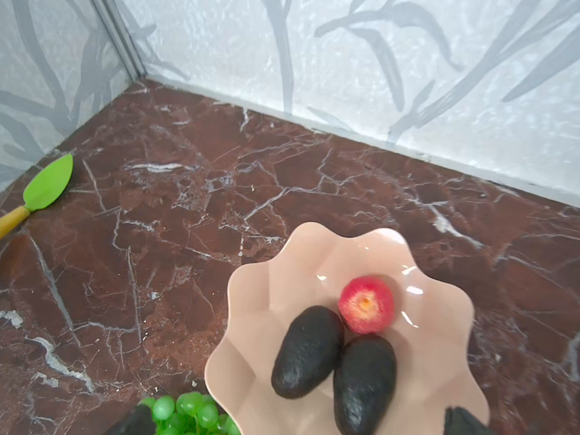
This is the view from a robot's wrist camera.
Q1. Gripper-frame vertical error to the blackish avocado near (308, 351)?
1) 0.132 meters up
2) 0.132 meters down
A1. 2)

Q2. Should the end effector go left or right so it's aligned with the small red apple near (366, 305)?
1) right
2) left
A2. 1)

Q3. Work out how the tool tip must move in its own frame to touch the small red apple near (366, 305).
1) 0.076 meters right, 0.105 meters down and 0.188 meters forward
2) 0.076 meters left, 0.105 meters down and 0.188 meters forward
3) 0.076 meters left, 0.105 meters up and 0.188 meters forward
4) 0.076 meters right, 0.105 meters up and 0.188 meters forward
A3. 1)

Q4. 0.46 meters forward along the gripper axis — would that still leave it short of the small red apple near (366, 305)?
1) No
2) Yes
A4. 1)

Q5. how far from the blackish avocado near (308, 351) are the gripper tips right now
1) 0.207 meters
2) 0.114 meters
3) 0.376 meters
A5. 1)

